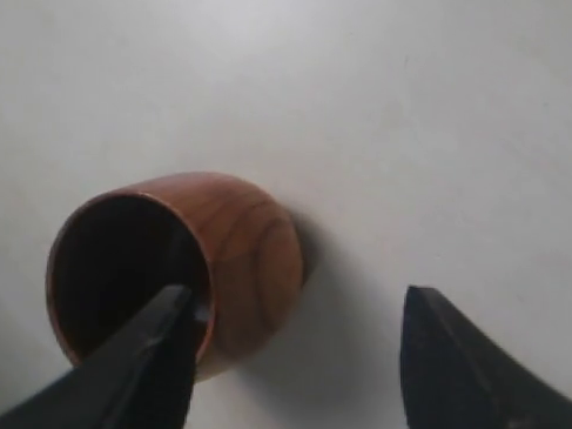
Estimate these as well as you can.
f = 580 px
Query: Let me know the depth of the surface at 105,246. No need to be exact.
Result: Close to 22cm.
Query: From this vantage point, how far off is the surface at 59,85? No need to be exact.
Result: Maybe 30cm.
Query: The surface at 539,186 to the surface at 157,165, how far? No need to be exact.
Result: Estimated: 17cm.
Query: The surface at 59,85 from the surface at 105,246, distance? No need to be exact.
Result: About 12cm, straight-line.
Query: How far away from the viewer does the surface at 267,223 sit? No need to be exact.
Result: That's 21cm.
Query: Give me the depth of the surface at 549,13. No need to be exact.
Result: Around 20cm.
